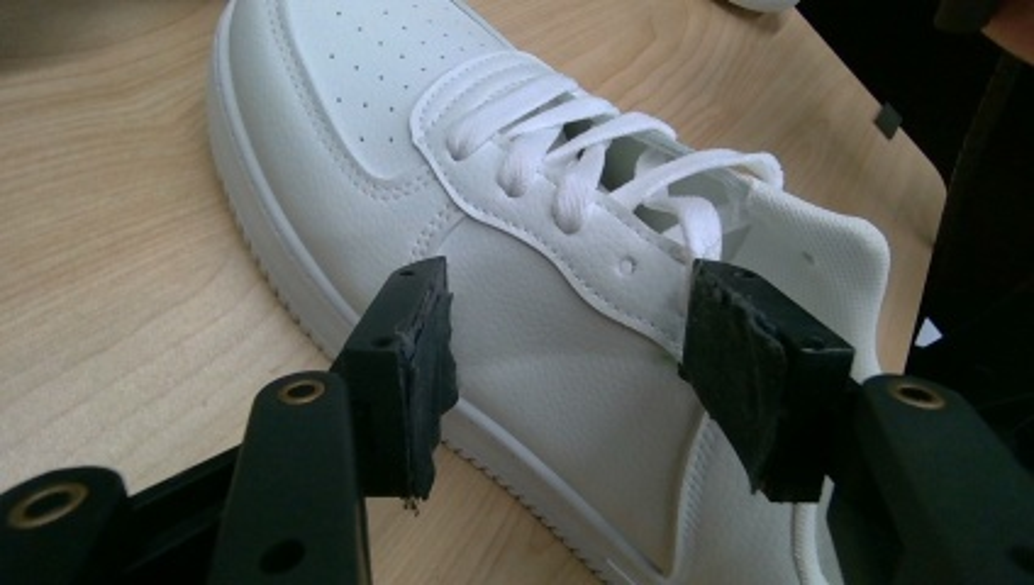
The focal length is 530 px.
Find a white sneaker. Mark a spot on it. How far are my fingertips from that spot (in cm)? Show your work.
Where the fingertips would meet: pixel (564, 302), depth ≈ 11.2 cm
White sneaker: pixel (401, 159), depth ≈ 13.1 cm
Ahead = object depth − fingertip depth = 13.1 − 11.2 = 1.9 cm
Right of the fingertips ≈ -3.9 cm
Down from the fingertips ≈ -3.5 cm
Straight-line distance = √(ahead² + right² + down²) = √(1.9² + (-3.9)² + (-3.5)²) = 5.6 cm
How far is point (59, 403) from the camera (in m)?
0.13
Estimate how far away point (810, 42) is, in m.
0.43
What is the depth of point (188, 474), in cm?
6.5
